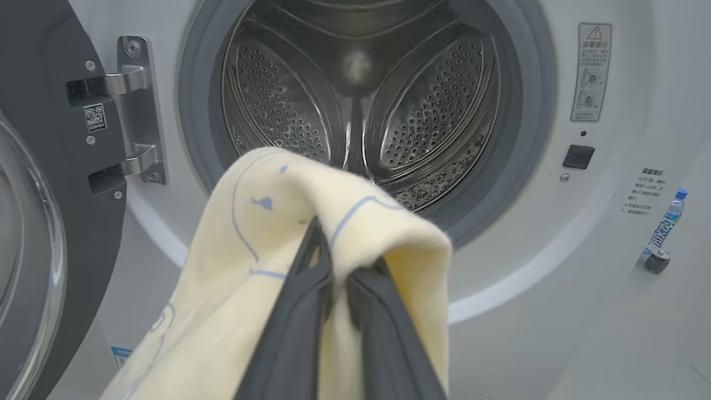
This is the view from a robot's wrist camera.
- depth offset the point at (518, 321) relative to the washing machine door at (15, 63): 220 millimetres
- depth to the point at (572, 29): 266 millimetres
- depth reading for the point at (23, 225): 227 millimetres
- viewer distance to the point at (558, 326): 422 millimetres
- the point at (202, 56) z distance from camera: 257 millimetres
- viewer distance to the point at (61, 20): 211 millimetres
- the point at (186, 29) range from camera: 246 millimetres
- the washing machine door at (15, 63) ↔ the point at (202, 56) distance: 112 millimetres
